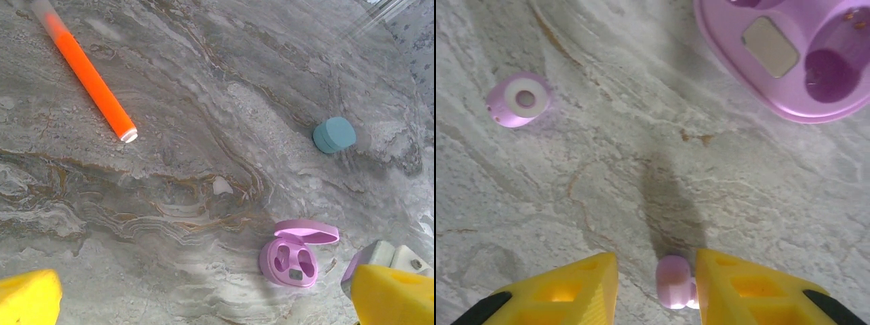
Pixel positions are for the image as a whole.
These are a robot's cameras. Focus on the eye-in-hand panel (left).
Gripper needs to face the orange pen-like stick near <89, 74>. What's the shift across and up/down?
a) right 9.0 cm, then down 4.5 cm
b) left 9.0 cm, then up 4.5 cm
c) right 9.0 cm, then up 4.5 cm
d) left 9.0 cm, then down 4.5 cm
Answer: b
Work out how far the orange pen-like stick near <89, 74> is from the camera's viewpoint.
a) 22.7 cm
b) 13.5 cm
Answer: a
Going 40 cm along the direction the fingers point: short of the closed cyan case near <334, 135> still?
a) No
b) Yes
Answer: a
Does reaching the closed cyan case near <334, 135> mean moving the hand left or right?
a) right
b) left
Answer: a
